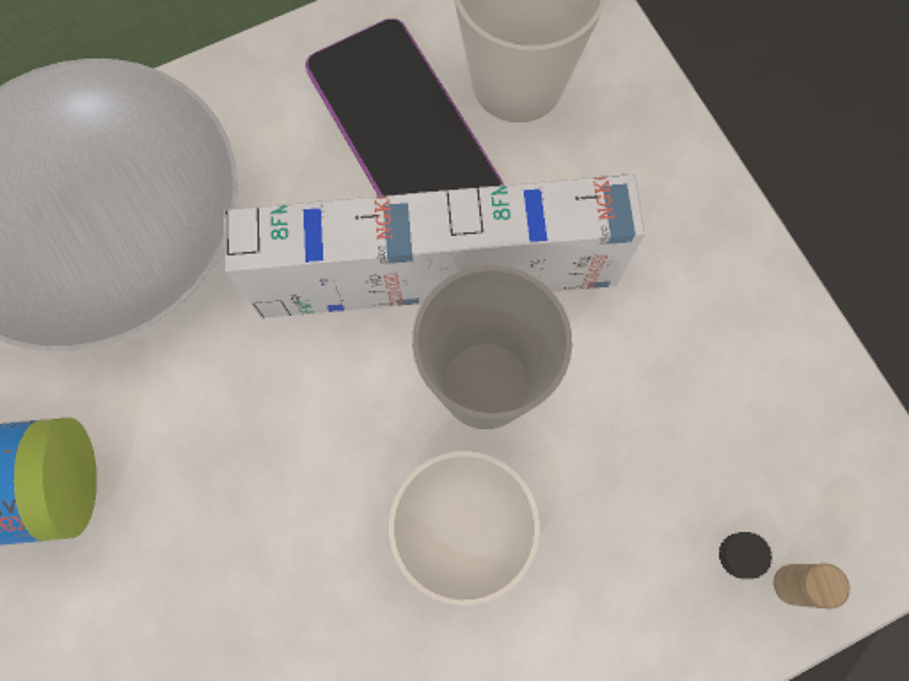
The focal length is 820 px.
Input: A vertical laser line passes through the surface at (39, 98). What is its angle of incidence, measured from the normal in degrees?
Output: 55
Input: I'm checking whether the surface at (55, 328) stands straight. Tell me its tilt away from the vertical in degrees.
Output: 46
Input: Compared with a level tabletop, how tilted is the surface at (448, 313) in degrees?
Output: 83
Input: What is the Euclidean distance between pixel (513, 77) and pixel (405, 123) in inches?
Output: 4
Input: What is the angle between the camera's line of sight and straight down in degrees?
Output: 16
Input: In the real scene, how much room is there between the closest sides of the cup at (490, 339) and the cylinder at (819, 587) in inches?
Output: 7
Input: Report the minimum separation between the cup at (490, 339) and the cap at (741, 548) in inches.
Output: 5
